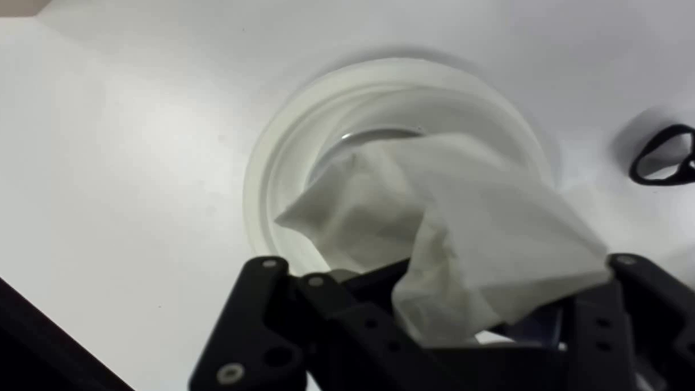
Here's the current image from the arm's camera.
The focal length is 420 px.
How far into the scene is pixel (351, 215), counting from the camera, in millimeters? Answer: 151 mm
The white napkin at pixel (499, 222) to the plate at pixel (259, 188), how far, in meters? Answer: 0.132 m
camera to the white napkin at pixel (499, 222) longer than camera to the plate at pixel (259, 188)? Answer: nope
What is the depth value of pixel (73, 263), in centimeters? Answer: 25.0 cm
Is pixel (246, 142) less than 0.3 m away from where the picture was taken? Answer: yep
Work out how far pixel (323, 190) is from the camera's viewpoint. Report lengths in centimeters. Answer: 15.5 cm
